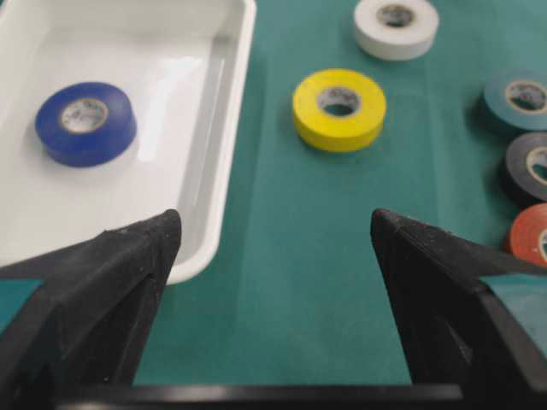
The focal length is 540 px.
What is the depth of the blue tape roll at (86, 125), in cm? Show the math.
Physical span ≈ 7.2 cm
Opposite edges: (41, 139), (132, 109)
Span in pixels = √((132 − 41)² + (139 − 109)²) = 96 px
Distance = focal length × physical span / span in pixels = 540 × 7.2 / 96 = 40.5 cm
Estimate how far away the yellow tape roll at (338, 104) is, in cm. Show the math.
Physical span ≈ 7.3 cm
Opposite edges: (293, 110), (385, 110)
Span in pixels = 385 − 293 = 92 px
Distance = focal length × physical span / span in pixels = 540 × 7.3 / 92 = 42.8 cm
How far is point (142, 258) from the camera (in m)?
0.135
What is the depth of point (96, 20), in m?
0.507
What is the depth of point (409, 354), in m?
0.128
